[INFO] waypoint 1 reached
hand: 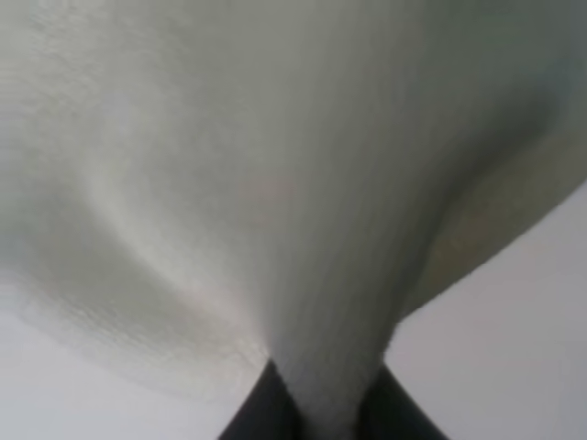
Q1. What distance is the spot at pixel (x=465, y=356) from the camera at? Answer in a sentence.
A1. From where the picture was taken, the spot at pixel (x=465, y=356) is about 23.1 cm away.

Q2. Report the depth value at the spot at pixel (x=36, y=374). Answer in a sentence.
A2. From the lens, the spot at pixel (x=36, y=374) is about 22.7 cm away.

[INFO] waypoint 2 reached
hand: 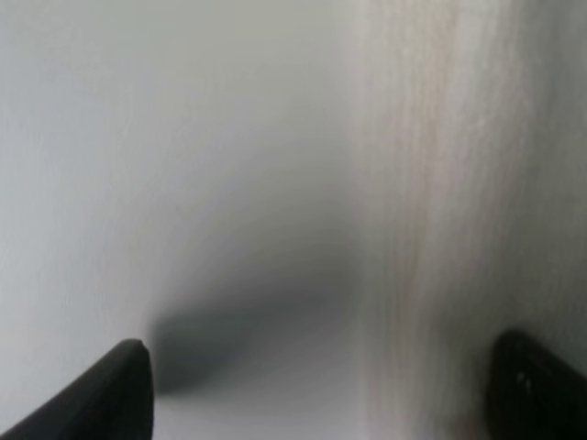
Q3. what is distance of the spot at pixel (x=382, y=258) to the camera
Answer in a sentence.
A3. From the lens, the spot at pixel (x=382, y=258) is about 11.2 cm away.

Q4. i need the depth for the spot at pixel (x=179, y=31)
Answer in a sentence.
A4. In camera coordinates, the spot at pixel (x=179, y=31) has a depth of 10.8 cm.

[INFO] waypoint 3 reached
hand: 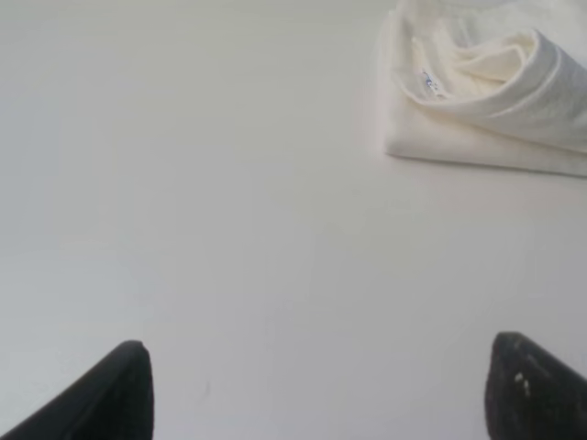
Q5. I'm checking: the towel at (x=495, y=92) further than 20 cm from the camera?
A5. Yes

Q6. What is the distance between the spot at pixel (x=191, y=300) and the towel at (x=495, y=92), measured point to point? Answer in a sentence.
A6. The distance of the spot at pixel (x=191, y=300) from the towel at (x=495, y=92) is about 26.3 cm.

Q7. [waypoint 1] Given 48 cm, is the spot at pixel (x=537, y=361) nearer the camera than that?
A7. Yes

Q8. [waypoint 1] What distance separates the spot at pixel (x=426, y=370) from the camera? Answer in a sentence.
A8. The image puts the spot at pixel (x=426, y=370) at a depth of 23.3 cm.

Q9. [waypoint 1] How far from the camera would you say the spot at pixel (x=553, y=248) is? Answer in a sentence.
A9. Relative to the camera, the spot at pixel (x=553, y=248) sits at a depth of 21.3 cm.

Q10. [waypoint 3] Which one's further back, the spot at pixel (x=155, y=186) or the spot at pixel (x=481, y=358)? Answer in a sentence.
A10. Of the spot at pixel (x=155, y=186) and the spot at pixel (x=481, y=358), the camera is farther from the spot at pixel (x=155, y=186).

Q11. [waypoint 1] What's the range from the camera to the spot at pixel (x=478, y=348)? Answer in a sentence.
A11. The depth at the spot at pixel (x=478, y=348) is 23.0 cm.

